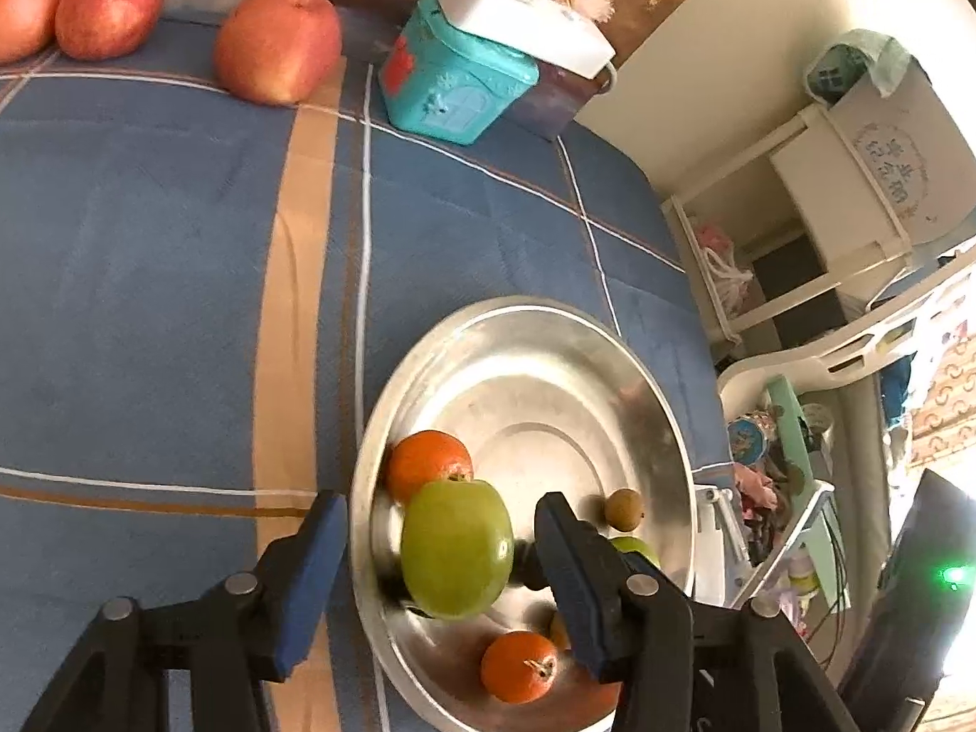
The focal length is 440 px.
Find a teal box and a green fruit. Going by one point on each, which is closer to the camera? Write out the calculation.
Teal box: pixel (447, 80), depth ≈ 22.3 cm
Green fruit: pixel (458, 527), depth ≈ 13.6 cm
Comparison: 13.6 < 22.3
Closer: green fruit
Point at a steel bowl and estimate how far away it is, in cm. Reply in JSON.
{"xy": [549, 401], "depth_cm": 24.9}
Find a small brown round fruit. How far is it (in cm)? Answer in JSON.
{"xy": [624, 507], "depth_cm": 23.3}
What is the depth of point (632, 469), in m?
0.268
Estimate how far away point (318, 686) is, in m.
0.140
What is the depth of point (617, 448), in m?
0.268
